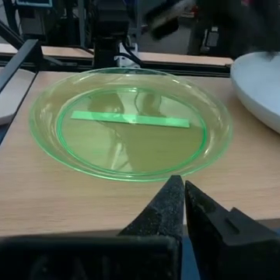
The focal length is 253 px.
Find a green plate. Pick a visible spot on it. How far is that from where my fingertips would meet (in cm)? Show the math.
Where the fingertips would meet: at (179, 184), depth ≈ 10.9 cm
Green plate: at (130, 124), depth ≈ 20.8 cm
Ahead = object depth - fingertip depth = 20.8 - 10.9 = 9.9 cm
Right of the fingertips ≈ -3.0 cm
Down from the fingertips ≈ -3.3 cm
Distance = √(ahead² + right² + down²) = √(9.9² + (-3.0)² + (-3.3)²) = 10.9 cm
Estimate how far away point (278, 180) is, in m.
0.172
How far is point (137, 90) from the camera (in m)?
0.254
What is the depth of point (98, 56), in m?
0.576
